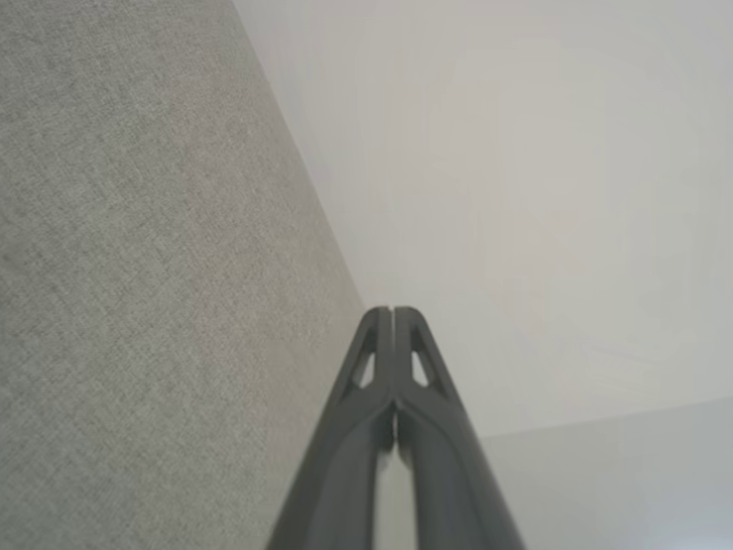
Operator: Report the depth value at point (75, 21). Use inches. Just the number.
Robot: 8.2
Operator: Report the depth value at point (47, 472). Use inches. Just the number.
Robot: 6.6
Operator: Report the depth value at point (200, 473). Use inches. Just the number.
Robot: 8.9
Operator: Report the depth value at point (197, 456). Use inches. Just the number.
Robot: 8.9
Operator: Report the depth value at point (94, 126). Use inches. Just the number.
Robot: 8.1
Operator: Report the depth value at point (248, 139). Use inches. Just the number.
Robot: 13.1
